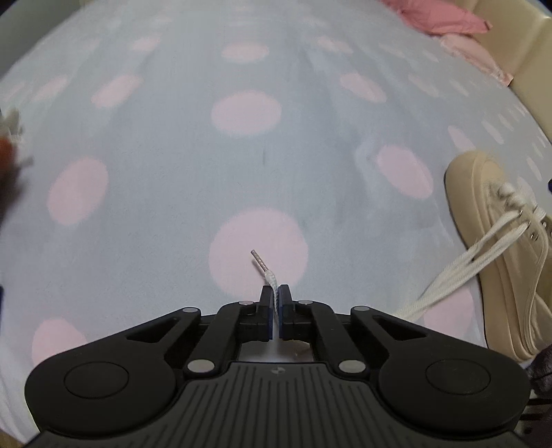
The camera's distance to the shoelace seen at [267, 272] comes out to 18.8 centimetres.
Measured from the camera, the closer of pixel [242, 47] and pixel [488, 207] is pixel [488, 207].
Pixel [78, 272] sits 16.6 centimetres from the camera.
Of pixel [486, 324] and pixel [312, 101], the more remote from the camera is pixel [312, 101].
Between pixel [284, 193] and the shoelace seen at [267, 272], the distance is 7.4 centimetres.
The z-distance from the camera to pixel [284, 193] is 22.4 centimetres.
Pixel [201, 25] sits 36.1 centimetres from the camera.
